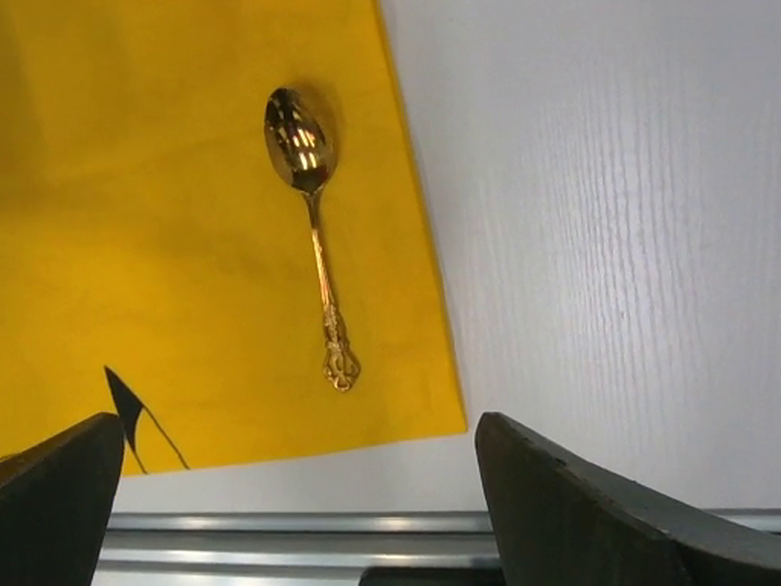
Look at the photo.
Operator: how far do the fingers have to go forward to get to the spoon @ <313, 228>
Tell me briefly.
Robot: 6.7 in in the pointing direction.
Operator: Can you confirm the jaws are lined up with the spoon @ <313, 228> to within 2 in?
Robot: nope
